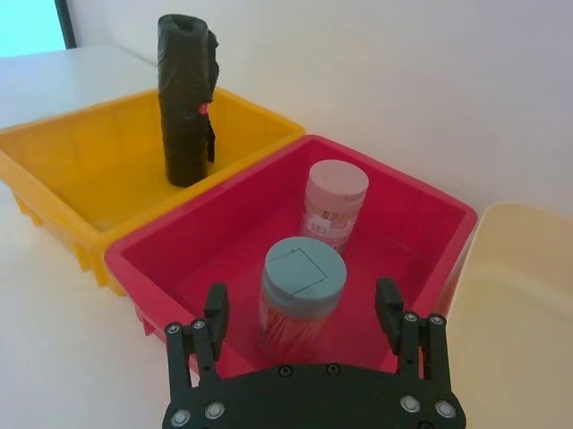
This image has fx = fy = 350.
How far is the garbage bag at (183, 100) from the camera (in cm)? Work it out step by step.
True size ≈ 4.7 cm
Opposite edges: (158, 100), (211, 100)
Size in the image = 211 − 158 = 53 px
Depth = focal length × true size ÷ size in the image = 350 × 4.7 ÷ 53 = 31.0 cm
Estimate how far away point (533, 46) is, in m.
0.295
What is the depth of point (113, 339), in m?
0.247
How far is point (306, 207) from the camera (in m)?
0.299
